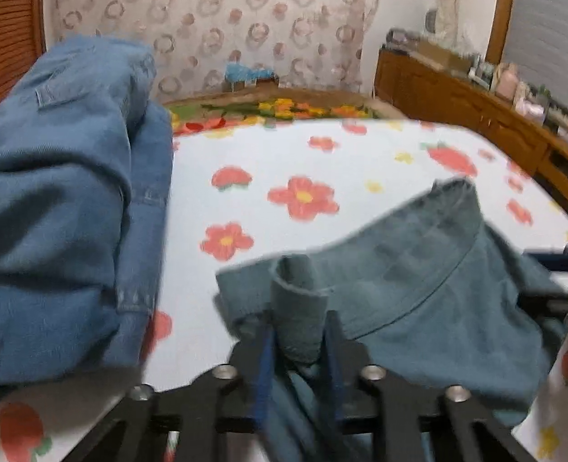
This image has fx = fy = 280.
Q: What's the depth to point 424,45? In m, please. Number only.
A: 1.378
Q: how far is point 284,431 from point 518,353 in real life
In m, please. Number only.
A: 0.145
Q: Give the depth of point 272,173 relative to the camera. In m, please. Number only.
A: 0.236
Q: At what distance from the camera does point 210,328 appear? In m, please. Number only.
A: 0.135
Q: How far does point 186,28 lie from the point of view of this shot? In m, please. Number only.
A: 1.368
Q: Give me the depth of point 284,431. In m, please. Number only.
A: 0.097
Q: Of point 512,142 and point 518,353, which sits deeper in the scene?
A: point 512,142
